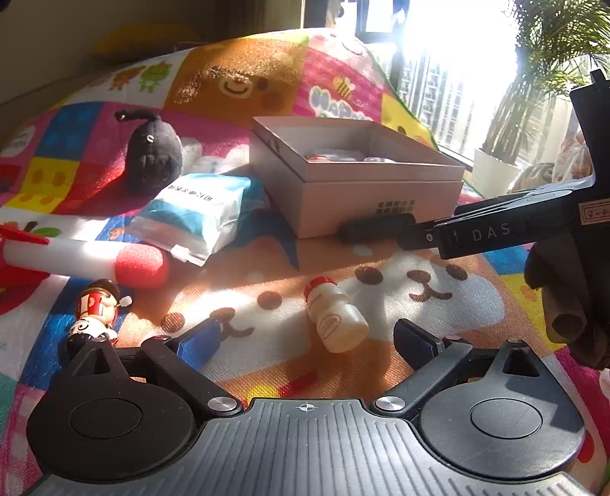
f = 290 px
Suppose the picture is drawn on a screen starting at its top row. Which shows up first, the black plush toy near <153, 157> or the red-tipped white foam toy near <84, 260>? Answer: The black plush toy.
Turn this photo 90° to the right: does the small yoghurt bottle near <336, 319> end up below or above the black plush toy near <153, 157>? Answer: Below.
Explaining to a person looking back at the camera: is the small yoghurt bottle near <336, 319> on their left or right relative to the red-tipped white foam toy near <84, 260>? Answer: Left.
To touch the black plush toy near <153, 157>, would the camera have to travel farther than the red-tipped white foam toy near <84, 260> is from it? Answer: Yes.
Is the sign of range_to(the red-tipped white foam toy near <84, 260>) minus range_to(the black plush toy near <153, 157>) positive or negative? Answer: Negative.
